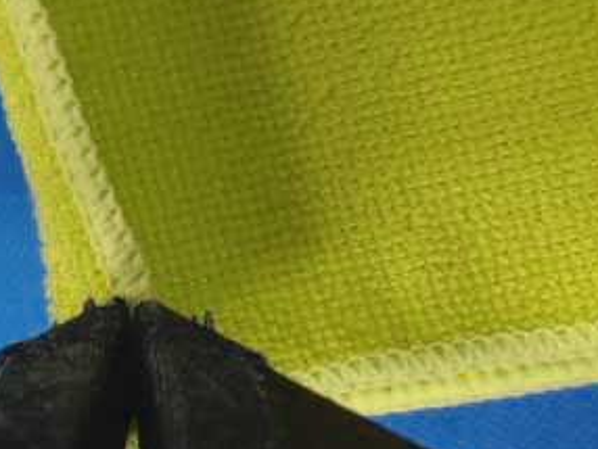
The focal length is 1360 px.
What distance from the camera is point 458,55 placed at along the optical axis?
184mm

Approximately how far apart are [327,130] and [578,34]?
1.40 inches

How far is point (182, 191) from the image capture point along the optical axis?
0.583 ft

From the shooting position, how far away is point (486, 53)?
0.184 meters

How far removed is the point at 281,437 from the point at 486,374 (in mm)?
84

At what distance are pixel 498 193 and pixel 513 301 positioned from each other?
14mm

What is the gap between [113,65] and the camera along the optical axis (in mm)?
178

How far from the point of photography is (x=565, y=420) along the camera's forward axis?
19.3 cm

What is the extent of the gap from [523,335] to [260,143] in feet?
0.140

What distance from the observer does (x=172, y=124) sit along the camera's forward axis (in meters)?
0.179

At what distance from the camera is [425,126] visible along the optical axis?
0.183 meters

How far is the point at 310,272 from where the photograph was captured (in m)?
0.179

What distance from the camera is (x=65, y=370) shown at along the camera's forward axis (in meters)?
0.119

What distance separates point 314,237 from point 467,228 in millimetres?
20

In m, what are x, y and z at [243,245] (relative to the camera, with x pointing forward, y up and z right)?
(0.178, -0.003, -0.007)

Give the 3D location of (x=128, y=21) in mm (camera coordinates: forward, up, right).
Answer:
(179, 27, -22)

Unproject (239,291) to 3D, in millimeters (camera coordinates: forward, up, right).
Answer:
(177, -9, -8)
